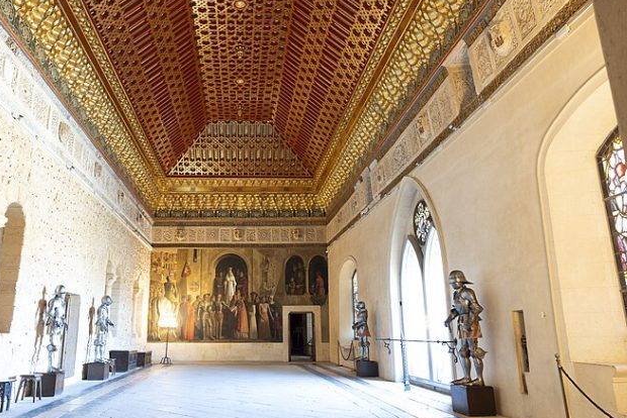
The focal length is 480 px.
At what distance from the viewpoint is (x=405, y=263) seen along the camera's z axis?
11.0m

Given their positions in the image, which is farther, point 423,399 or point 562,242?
point 423,399

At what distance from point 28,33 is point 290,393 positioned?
23.9 feet

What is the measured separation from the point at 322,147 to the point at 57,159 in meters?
8.59

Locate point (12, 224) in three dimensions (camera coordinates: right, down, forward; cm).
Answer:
(-468, 24, 700)

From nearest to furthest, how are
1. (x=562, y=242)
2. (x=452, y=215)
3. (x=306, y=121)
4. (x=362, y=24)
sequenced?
(x=562, y=242) < (x=452, y=215) < (x=362, y=24) < (x=306, y=121)

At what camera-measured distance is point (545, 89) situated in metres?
5.41

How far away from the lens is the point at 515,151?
19.5 ft

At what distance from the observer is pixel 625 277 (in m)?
5.21

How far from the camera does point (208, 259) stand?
1744 centimetres

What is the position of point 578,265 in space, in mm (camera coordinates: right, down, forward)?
(2670, 570, 5320)

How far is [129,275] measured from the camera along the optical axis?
46.7ft

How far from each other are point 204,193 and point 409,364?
32.8ft

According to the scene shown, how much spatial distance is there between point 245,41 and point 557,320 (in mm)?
9134

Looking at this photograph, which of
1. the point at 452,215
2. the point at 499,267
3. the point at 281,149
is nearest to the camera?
the point at 499,267

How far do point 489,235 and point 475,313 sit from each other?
101cm

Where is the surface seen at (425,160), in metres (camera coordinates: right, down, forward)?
(1.91, -0.86, 8.77)

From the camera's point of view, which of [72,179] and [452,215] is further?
[72,179]

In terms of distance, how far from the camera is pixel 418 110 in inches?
353

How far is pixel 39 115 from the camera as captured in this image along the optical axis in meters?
7.56

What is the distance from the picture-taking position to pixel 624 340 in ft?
16.9

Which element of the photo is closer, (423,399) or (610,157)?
(610,157)

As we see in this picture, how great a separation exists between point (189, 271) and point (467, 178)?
12450mm
